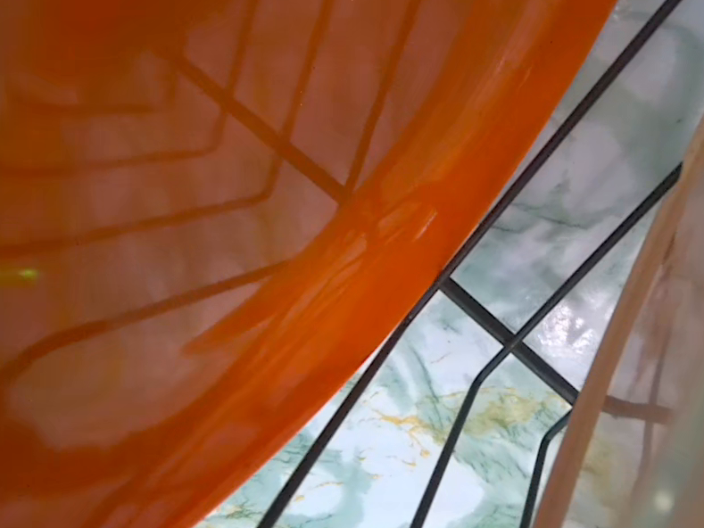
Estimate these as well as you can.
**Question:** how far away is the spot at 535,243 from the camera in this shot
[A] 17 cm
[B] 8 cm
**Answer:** A

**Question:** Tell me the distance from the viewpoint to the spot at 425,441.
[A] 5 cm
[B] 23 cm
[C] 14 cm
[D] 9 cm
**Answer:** B

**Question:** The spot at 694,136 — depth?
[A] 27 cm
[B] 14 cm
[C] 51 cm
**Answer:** B

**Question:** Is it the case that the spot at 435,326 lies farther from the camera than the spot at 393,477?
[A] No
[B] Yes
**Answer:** A

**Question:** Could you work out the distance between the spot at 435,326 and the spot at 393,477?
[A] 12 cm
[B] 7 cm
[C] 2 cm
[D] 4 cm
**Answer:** B

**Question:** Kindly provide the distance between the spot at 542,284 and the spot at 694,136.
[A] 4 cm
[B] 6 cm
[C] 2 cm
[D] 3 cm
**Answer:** B

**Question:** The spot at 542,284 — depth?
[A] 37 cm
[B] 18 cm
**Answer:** B

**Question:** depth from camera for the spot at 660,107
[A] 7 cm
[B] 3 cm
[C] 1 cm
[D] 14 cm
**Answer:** D

